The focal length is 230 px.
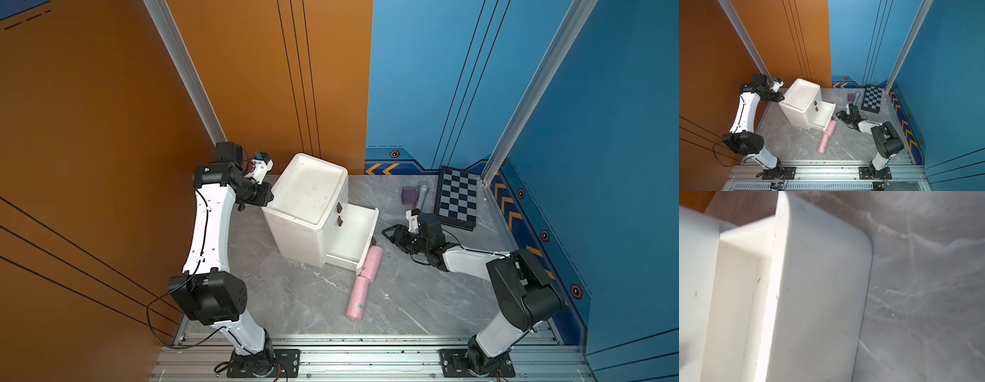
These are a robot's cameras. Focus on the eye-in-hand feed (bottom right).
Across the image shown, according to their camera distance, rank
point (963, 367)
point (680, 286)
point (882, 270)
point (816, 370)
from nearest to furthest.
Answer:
point (963, 367) → point (816, 370) → point (882, 270) → point (680, 286)

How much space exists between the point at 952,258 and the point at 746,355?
258 millimetres

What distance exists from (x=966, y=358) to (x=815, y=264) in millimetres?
98

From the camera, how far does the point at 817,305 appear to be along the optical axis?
0.500ft

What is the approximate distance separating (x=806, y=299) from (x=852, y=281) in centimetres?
4.1

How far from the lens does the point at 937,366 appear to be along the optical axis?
0.439ft

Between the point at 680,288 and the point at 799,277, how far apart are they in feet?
0.443

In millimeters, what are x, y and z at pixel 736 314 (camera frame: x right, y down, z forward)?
(-125, 33, 288)

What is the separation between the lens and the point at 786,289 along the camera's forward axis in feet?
0.453

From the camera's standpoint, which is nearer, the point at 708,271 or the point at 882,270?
the point at 882,270

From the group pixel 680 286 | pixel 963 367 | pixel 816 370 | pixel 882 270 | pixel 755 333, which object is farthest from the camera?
pixel 755 333

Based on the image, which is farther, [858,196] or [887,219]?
[858,196]

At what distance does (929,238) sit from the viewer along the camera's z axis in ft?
0.503

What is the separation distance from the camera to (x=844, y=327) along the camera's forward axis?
0.169 m

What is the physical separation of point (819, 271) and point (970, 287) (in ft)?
0.275

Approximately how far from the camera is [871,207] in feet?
0.629

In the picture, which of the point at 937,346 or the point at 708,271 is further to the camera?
the point at 708,271

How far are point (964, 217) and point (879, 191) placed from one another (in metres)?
0.068

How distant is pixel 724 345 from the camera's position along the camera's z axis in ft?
0.904

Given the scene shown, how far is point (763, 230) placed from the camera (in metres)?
0.193

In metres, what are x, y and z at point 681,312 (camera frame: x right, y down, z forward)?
(-0.143, 0.023, 0.203)

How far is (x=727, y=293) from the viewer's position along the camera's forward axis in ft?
0.911

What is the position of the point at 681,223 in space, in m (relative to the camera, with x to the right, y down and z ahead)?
(-0.139, -0.054, 0.209)
